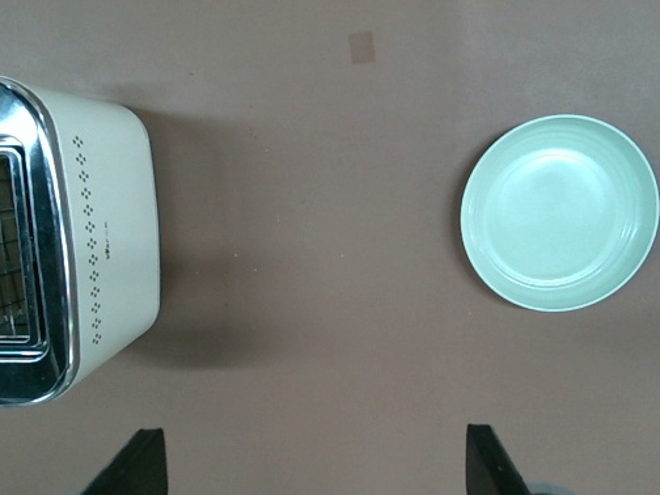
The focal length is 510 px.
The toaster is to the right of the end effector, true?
no
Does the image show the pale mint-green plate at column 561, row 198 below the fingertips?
no
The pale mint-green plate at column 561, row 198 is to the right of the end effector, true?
yes
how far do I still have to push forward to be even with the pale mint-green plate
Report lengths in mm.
366
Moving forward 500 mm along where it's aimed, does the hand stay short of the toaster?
no
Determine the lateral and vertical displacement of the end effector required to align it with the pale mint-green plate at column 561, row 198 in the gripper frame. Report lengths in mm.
226 to the right and 80 up
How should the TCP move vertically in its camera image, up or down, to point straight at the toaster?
up
